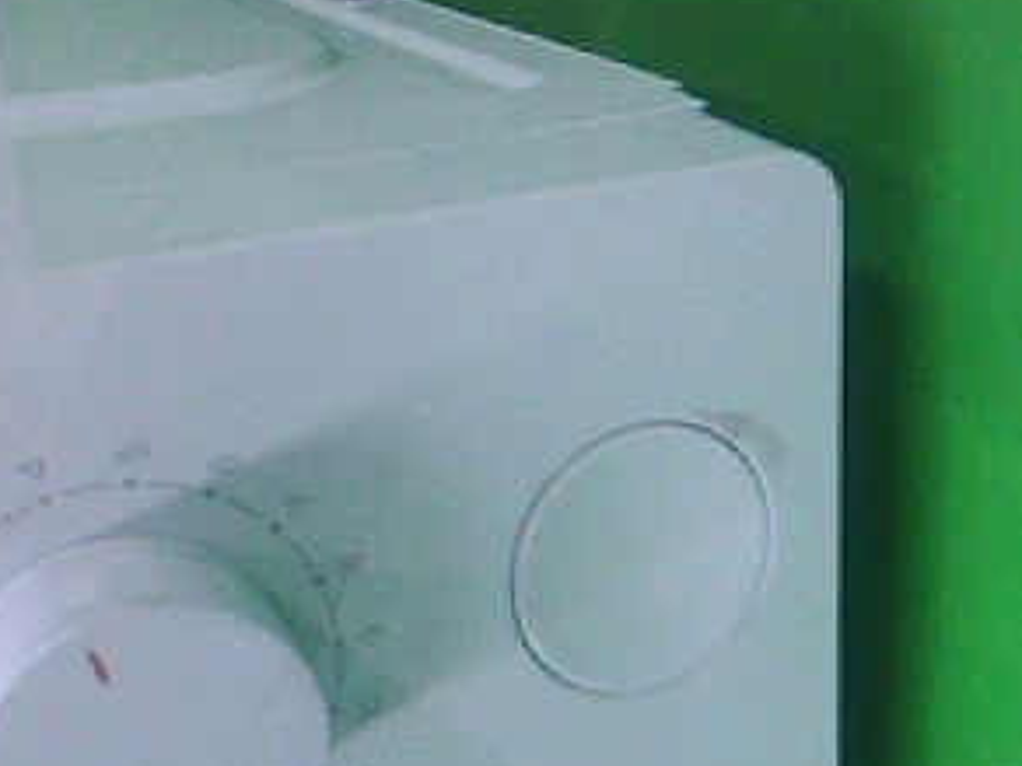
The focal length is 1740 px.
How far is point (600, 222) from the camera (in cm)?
19.5
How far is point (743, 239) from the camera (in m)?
0.203
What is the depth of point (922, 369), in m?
0.228
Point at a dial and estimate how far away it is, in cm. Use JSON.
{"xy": [145, 739], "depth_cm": 17.6}
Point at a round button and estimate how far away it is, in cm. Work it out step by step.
Location: (642, 554)
Edge pixels: (536, 661), (744, 454)
Size in pixels = √((744 - 536)² + (661 - 454)²) = 293 px
Physical size ≈ 3.6 cm
Depth = focal length × physical size / size in pixels = 1740 × 3.6 / 293 = 21.4 cm
